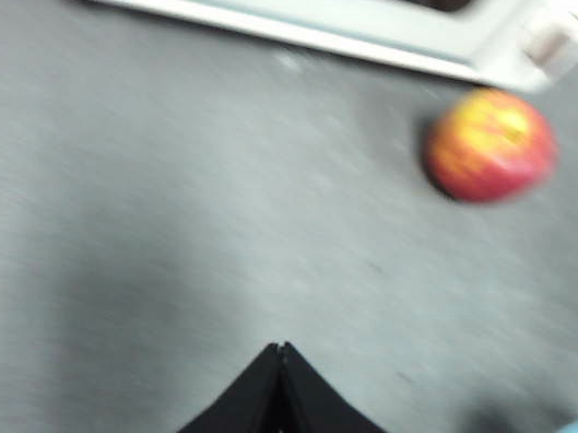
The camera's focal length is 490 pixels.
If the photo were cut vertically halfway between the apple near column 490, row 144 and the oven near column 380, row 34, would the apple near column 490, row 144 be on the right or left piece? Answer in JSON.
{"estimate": "right"}
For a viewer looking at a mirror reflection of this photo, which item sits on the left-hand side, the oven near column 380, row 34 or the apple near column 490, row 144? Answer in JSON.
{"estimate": "the apple"}
